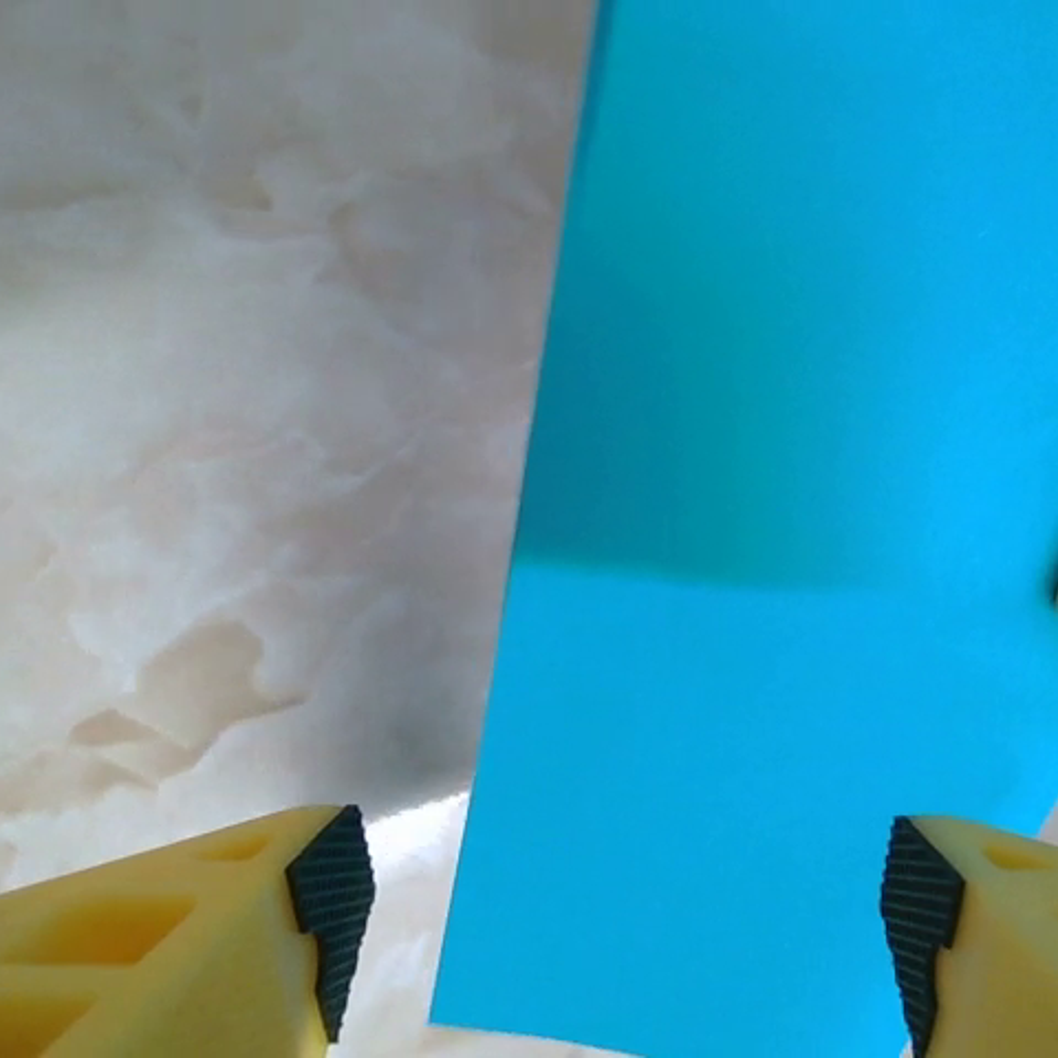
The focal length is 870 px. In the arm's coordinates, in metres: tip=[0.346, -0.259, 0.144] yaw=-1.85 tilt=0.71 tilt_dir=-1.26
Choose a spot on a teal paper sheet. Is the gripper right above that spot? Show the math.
Teal paper sheet: at (935, 285)
Spot straight below the gripper: (296, 643)
Offset right in the image ~ 0.044 m
Offset up in the image ~ 0.065 m
Image right, in the arm's axes = (cos(yaw), sin(yaw)) = (cos(-1.85), sin(-1.85)) = (-0.276, -0.961)
Image up, in the arm's axes = (-sin(yaw), cos(yaw)) = (0.961, -0.276)
Move = offset right * image right + offset up * image up = 0.044 * (-0.276, -0.961) + 0.065 * (0.961, -0.276) = (0.050, -0.060) m
Target = tip + move = (0.346, -0.259) + (0.050, -0.060) = (0.396, -0.319) m
Length of the move = sqrt(0.050**2 + (-0.060)**2) = 0.078 m
Lined up (within 0.02 m)? 0.078 >= 0.02, so no
